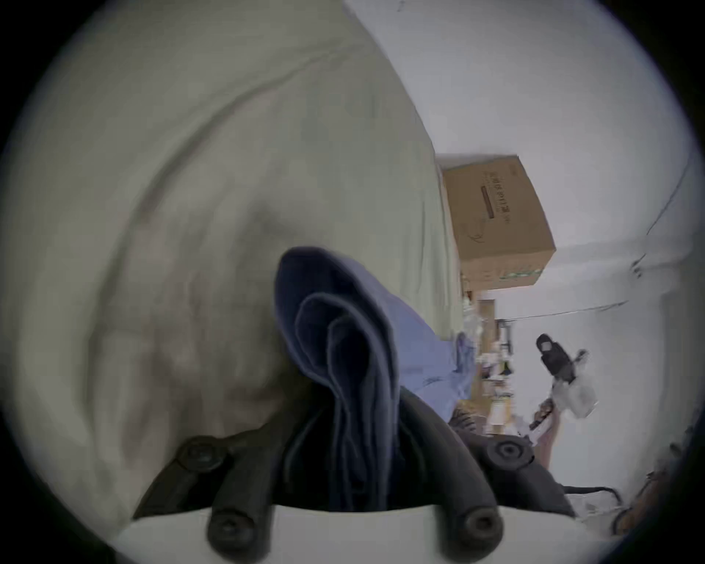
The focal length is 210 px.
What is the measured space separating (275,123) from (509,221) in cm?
103.3

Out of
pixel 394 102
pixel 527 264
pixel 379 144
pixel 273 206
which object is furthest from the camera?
pixel 527 264

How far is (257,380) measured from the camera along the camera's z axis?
3.35 inches

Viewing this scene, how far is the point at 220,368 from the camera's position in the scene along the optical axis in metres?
0.072

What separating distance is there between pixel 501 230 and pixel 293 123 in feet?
3.254

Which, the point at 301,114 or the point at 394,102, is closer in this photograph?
the point at 301,114

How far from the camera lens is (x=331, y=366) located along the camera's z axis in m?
0.078

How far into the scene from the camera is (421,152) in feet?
1.458

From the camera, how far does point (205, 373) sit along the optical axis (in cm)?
6.6

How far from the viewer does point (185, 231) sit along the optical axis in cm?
6.3

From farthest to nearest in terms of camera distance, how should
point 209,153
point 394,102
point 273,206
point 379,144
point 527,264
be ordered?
point 527,264, point 394,102, point 379,144, point 273,206, point 209,153

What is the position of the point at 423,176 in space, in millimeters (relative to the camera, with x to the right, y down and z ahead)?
(155, -233, 403)

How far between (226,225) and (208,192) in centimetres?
1.7

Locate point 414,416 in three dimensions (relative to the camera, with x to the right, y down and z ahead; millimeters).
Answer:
(22, 47, 62)

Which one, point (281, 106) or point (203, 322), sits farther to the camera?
point (281, 106)

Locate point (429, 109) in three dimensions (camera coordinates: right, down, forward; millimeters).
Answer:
(351, -796, 700)

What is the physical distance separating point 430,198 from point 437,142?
75.9 cm

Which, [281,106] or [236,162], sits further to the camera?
[281,106]

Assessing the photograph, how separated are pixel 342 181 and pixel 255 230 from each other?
89 mm

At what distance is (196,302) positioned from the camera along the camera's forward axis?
67 mm

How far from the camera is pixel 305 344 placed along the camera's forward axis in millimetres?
91

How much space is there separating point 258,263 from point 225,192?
37 millimetres

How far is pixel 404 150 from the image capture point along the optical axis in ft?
1.017
